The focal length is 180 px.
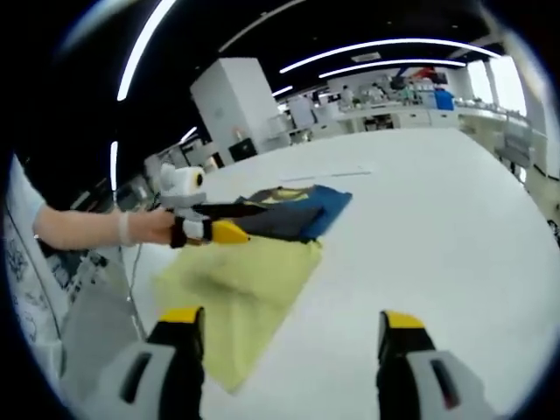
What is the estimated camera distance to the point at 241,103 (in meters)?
2.383

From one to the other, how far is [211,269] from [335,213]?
262mm

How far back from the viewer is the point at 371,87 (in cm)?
415.5

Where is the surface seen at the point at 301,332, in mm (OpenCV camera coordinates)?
(13, 116, 177)

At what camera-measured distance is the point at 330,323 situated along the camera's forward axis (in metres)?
0.174

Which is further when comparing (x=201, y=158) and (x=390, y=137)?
(x=201, y=158)

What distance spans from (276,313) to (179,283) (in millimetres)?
249

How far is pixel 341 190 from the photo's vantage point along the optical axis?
410 millimetres

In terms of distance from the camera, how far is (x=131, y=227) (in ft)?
0.781

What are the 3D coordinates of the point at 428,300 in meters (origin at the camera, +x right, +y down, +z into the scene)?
(0.148, 0.079, 0.143)

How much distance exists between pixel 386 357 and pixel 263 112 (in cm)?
341.8

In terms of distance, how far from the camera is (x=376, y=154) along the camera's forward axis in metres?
0.532

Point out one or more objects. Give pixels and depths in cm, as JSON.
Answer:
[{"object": "shirt", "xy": [306, 214], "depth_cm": 36.1}, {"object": "white table", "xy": [437, 227], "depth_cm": 21.0}]

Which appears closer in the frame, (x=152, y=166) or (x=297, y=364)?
(x=297, y=364)

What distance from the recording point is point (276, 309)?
0.213 metres

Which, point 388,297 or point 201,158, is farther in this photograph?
point 201,158

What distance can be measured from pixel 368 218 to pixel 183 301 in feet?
1.191

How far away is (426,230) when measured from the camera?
0.217 meters
